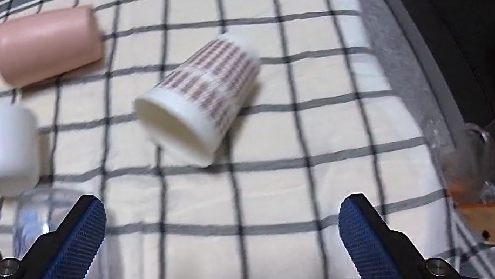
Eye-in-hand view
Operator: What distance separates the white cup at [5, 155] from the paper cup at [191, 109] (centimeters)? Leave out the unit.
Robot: 15.7
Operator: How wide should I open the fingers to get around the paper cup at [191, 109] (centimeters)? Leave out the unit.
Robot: 5.8
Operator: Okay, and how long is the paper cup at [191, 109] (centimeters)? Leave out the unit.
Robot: 10.6
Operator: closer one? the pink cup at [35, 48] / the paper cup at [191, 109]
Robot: paper cup
